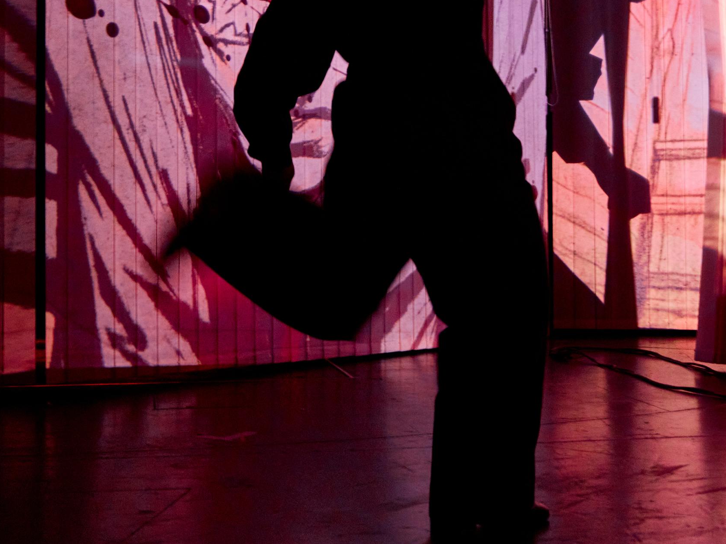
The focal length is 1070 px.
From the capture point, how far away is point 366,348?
4.26 m

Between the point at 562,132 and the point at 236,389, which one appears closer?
the point at 236,389

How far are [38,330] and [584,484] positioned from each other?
2.01 metres

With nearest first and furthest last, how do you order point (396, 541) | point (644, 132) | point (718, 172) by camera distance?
point (396, 541), point (718, 172), point (644, 132)

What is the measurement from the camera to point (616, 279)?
4897mm

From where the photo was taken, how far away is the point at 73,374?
3550 mm

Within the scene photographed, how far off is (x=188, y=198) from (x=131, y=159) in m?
0.26

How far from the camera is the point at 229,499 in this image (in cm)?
212

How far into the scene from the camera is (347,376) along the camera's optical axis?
3.84 meters

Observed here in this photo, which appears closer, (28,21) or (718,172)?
(28,21)

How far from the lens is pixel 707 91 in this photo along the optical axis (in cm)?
465

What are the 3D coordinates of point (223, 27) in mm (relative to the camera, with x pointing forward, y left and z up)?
(3758, 500, 875)

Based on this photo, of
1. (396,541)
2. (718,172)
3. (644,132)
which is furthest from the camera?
(644,132)

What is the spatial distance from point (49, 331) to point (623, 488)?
2.06 meters

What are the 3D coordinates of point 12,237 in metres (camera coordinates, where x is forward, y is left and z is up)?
(3.46, 1.13, 0.11)

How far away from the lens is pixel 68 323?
3.54 metres

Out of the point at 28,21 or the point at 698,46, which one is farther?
the point at 698,46

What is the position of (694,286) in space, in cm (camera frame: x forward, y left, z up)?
(485, -149, -6)

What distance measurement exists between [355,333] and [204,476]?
755 mm

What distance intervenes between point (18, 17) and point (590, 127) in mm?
2589

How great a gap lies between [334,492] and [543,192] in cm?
287

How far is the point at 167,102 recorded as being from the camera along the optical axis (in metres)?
3.65

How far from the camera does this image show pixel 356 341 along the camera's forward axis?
168 inches
